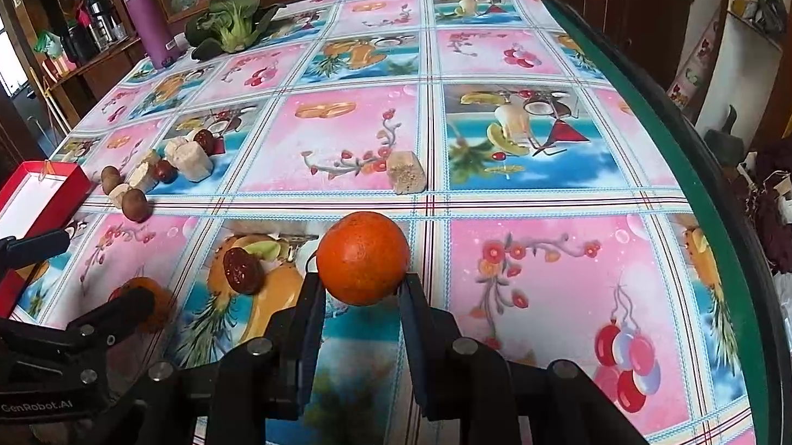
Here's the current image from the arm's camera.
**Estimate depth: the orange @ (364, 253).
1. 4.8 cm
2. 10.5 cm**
2

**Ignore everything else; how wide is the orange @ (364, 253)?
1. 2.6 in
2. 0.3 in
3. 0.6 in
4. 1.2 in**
4

